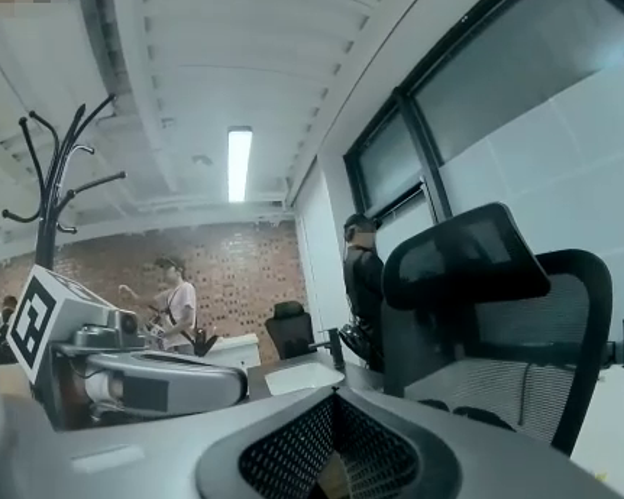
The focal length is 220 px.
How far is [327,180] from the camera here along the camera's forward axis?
2297 millimetres

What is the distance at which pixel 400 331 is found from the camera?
0.491 meters

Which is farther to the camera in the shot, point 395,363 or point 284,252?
point 284,252

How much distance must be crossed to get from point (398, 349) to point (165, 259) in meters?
2.195

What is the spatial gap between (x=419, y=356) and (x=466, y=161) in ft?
4.305

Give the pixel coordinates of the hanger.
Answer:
(51, 195)

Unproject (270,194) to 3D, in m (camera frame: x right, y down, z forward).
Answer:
(-0.589, -0.773, 3.103)

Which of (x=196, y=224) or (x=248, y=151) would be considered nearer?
(x=248, y=151)

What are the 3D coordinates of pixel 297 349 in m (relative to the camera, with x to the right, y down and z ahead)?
(-0.164, 0.996, 2.060)

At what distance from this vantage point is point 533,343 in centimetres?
22.0

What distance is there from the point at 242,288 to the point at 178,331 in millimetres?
1241

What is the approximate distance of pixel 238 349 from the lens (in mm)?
2320

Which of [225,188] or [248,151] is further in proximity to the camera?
[225,188]

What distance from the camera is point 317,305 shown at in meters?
2.844

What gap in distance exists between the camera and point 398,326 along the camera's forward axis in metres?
0.498

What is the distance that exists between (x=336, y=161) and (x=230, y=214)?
1713 millimetres

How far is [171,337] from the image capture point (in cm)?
182.3

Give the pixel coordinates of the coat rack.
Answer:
(62, 162)

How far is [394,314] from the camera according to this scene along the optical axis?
0.515 meters
